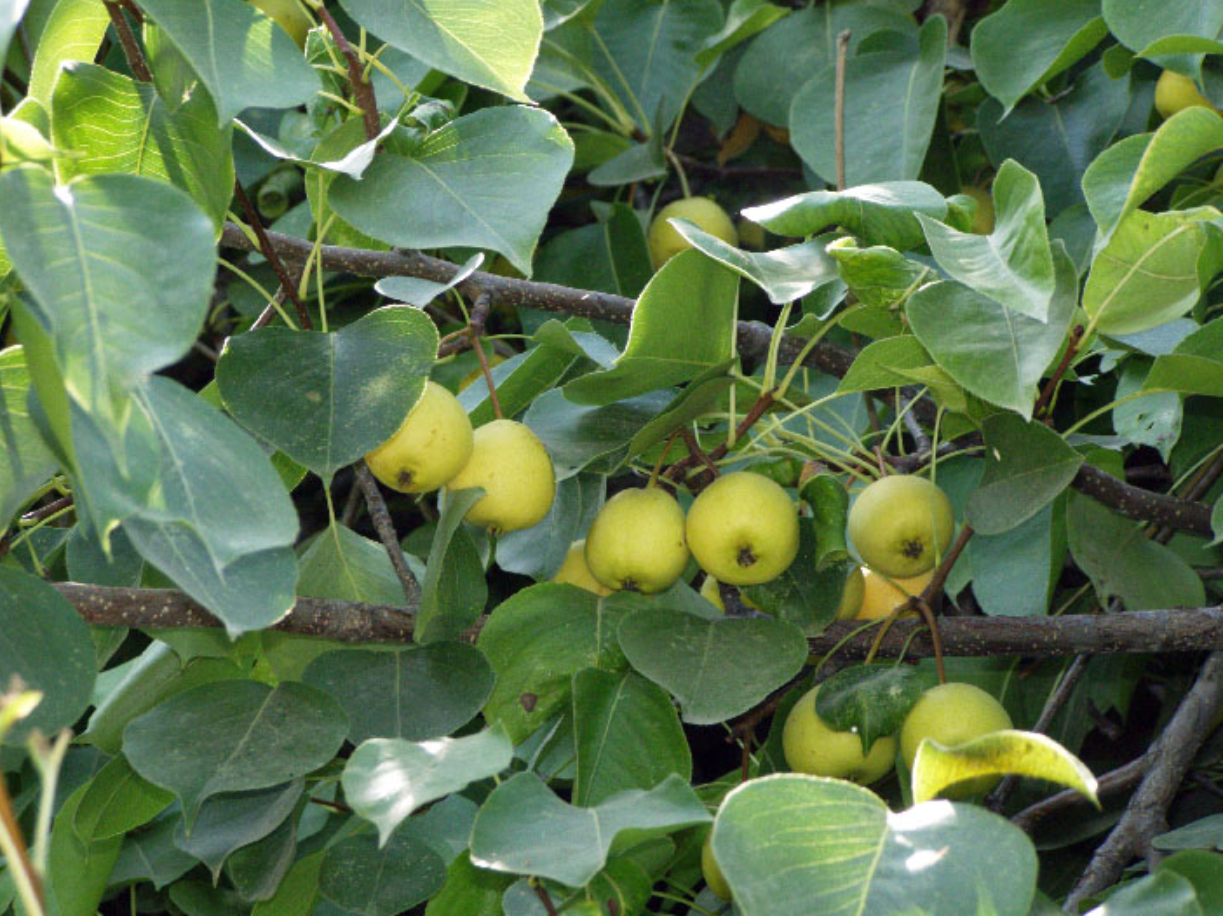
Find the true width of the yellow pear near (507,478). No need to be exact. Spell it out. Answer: Four centimetres
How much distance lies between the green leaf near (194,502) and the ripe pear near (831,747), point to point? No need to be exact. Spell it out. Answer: Twenty-eight centimetres
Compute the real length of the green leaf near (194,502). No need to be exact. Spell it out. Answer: Eight centimetres
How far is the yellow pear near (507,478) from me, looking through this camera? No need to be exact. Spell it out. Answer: Seventy-seven centimetres
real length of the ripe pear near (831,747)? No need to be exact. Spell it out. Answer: Four centimetres
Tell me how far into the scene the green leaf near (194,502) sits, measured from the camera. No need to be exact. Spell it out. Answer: Sixty-one centimetres
